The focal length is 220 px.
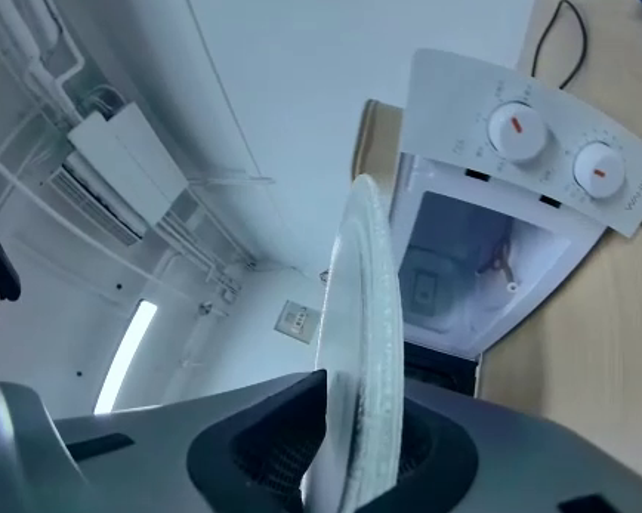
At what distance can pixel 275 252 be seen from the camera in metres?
2.902

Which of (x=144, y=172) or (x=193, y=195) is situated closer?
(x=144, y=172)

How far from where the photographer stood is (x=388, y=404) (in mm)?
66

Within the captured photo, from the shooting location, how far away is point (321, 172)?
55.67 inches

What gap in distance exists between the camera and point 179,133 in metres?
1.565

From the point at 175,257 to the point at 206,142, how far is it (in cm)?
138.1

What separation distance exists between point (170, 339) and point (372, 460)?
10.411ft

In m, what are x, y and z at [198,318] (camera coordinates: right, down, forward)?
(-1.647, 0.826, 2.762)

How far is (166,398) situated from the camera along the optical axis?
2391mm

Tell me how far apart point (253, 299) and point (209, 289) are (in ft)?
2.124

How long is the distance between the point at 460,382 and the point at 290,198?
1700 millimetres

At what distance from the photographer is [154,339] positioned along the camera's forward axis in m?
2.206

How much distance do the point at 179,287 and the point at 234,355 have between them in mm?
1159

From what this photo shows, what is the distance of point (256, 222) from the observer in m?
2.368

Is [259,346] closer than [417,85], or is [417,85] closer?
[417,85]

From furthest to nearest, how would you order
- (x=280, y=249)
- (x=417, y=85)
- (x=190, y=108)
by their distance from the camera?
(x=280, y=249)
(x=190, y=108)
(x=417, y=85)

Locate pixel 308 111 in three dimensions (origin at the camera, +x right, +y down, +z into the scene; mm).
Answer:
(-74, -760, 1055)

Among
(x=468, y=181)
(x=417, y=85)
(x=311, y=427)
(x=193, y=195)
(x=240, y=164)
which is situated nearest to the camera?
(x=311, y=427)

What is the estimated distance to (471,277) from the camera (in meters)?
0.420

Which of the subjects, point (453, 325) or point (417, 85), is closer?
point (417, 85)

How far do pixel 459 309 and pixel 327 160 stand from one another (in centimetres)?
116.9

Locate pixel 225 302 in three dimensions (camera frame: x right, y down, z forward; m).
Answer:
(-1.414, 0.672, 3.147)

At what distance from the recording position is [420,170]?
0.200 m
